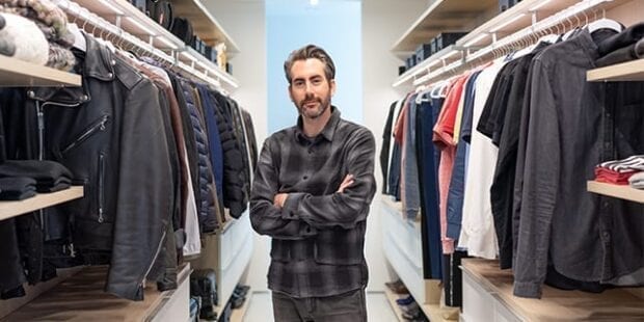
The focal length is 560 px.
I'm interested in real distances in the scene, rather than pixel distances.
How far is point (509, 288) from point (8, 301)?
170 cm

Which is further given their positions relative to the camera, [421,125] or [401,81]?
[401,81]

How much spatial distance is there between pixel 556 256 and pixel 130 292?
119 centimetres

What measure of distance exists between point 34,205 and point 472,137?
1.54m

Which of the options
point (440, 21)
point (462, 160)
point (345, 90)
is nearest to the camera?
point (462, 160)

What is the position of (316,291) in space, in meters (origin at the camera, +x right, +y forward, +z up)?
(-0.02, 1.93, -0.45)

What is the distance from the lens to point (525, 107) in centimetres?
170

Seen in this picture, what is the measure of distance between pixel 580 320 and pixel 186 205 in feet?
4.44

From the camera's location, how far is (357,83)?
5.84 m

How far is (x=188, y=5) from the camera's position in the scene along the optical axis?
12.4 ft

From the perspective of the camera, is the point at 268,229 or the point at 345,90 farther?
the point at 345,90

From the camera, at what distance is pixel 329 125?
2.04 metres

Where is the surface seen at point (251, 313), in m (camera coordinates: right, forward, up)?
(-0.59, 4.78, -1.29)

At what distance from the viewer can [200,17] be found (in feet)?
13.5

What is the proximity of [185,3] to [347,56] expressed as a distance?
2.46 meters

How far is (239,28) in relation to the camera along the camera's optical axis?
5445 mm

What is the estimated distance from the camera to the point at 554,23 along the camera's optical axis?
2.08 m

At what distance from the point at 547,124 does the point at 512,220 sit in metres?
0.33

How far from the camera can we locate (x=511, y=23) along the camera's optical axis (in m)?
2.58

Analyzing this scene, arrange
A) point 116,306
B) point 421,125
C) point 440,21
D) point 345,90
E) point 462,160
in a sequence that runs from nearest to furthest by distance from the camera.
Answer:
1. point 116,306
2. point 462,160
3. point 421,125
4. point 440,21
5. point 345,90

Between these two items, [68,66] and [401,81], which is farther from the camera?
[401,81]

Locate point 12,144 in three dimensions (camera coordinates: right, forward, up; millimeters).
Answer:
(-829, 1514, 43)

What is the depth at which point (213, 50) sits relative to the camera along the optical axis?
434 cm
